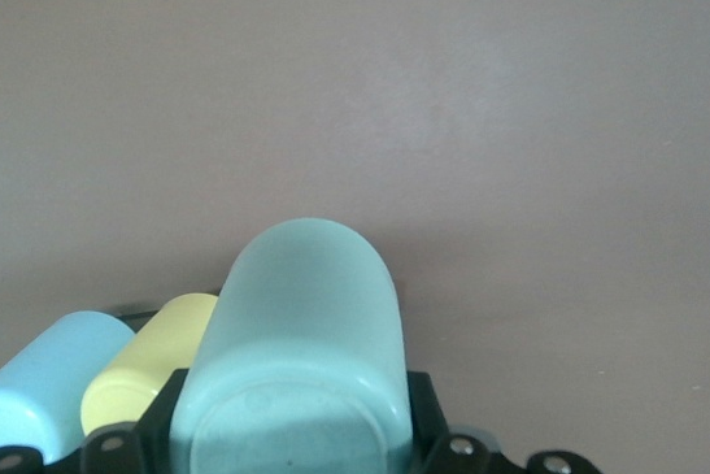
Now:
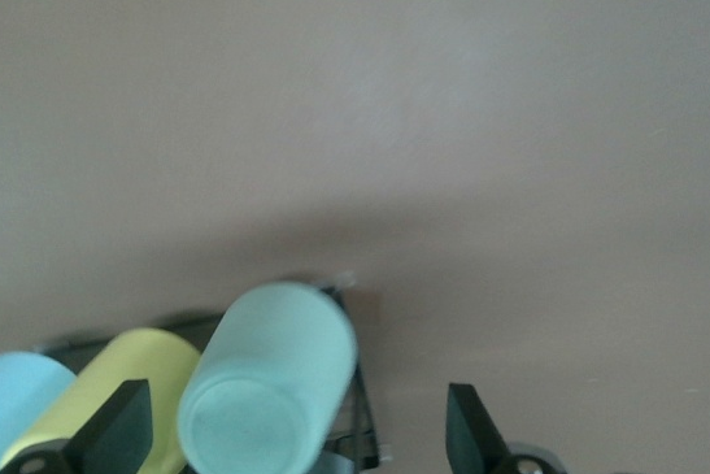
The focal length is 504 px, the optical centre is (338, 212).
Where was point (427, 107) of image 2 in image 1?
[455, 113]
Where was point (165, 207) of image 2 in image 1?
[214, 194]
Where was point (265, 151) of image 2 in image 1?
[307, 148]
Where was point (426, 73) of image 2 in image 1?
[455, 83]
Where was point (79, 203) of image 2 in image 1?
[138, 188]
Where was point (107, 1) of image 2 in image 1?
[173, 11]
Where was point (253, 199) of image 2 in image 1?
[294, 190]
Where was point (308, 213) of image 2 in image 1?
[343, 205]
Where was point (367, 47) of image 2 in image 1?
[403, 58]
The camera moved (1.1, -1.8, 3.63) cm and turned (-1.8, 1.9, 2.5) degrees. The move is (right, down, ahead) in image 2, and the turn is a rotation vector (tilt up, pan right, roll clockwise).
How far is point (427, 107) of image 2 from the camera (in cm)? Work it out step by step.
In image 1: (455, 113)
Lens distortion: small
Without the rotation = (455, 113) rotated by (1.8, -1.9, -2.5) degrees = (433, 93)
Disparity in y = 93 - 107 = -14 px
Pixels from centre = 93 - 212 = -119 px
Depth = (focal length * move down - pixels from centre * move ahead) / disparity = (504 * (-1.8) - (-119) * 3.63) / (-14) = (-907.2 - (-431.97)) / (-14) = -475.23 / (-14) = 33.9 cm
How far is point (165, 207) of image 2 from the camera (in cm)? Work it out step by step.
In image 1: (214, 194)
Lens distortion: small
Without the rotation = (214, 194) rotated by (1.8, -1.9, -2.5) degrees = (195, 184)
Disparity in x = 195 - 165 = 30 px
Pixels from centre = 195 - 338 = -143 px
Depth = (focal length * move right - pixels from centre * move ahead) / disparity = (504 * 1.1 - (-143) * 3.63) / 30 = (554.4 - (-519.09)) / 30 = 1073.49 / 30 = 35.8 cm
